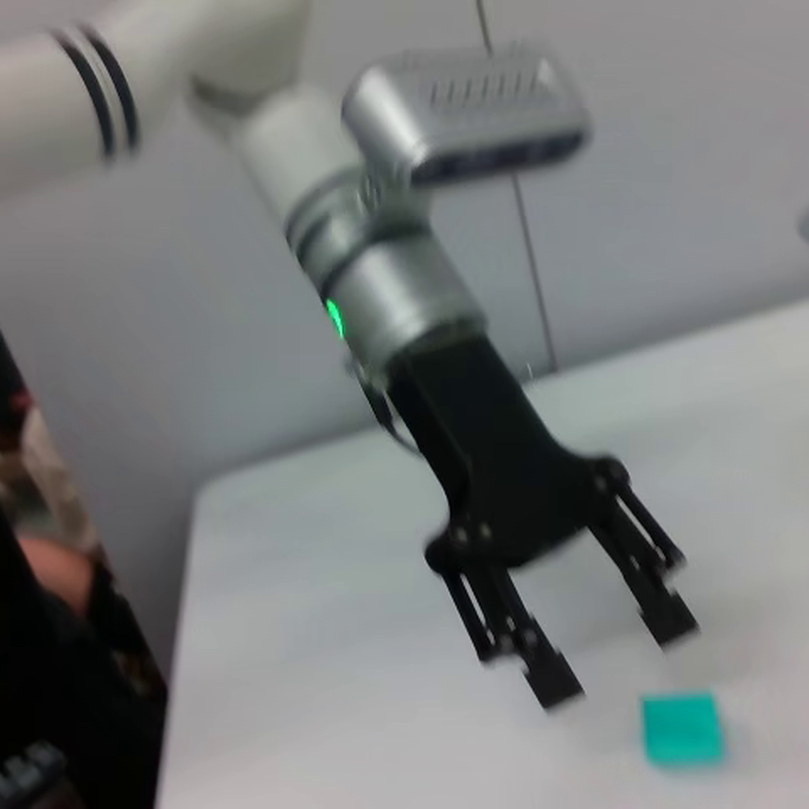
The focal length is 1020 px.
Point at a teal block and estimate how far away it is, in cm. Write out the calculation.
Position in the image: (681, 727)
Edges: (642, 733), (721, 728)
Size in pixels = √((721 − 642)² + (733 − 728)²) = 79 px
True size ≈ 3.3 cm
Distance from the camera = focal length × true size / size in pixels = 1020 × 3.3 / 79 = 42.6 cm
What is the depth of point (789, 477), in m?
0.59
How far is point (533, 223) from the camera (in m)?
0.76
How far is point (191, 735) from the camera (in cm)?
54.4
